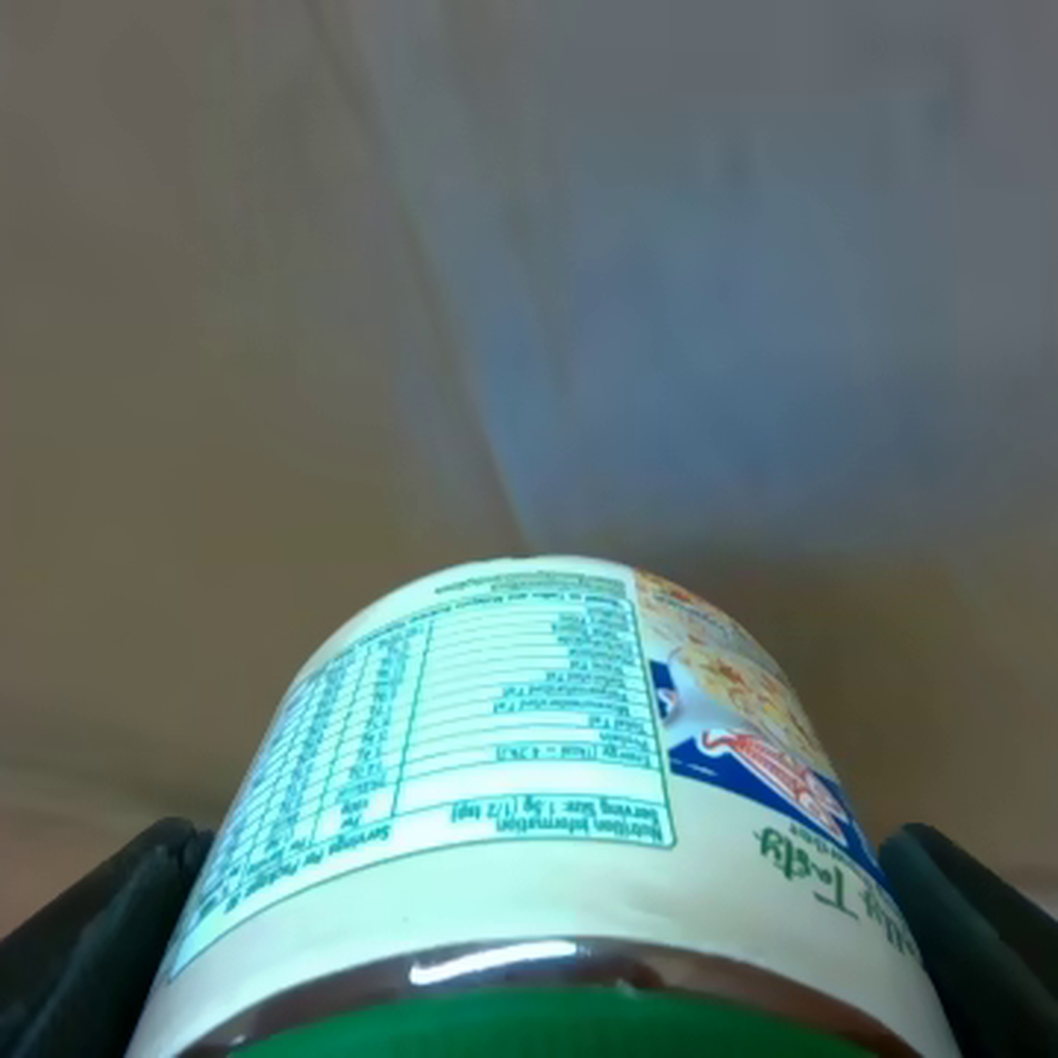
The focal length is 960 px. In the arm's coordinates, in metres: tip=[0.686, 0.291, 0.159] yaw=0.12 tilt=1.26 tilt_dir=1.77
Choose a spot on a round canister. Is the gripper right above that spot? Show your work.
Round canister: pixel (551, 794)
Spot straight below the gripper: (565, 874)
Gap right in the image ≈ 0.005 m
Gap up in the image ≈ -0.008 m, after correcting for the viewing angle (in raw pixels, the point is above the landing spot)
Image right, in the arm's axes = (cos(yaw), sin(yaw)) = (cos(0.12), sin(0.12)) = (0.993, 0.120)
Image up, in the arm's axes = (-sin(yaw), cos(yaw)) = (-0.120, 0.993)
Move = gap right · image right + gap up · image up = 0.005 · (0.993, 0.120) + (-0.008) · (-0.120, 0.993) = (0.006, -0.007) m
Target = tip + move = (0.686, 0.291) + (0.006, -0.007) = (0.692, 0.284) m
Length of the move = √(0.006² + (-0.007)²) = 0.009 m
Lined up (within 0.02 m)? 0.009 < 0.02, so yes
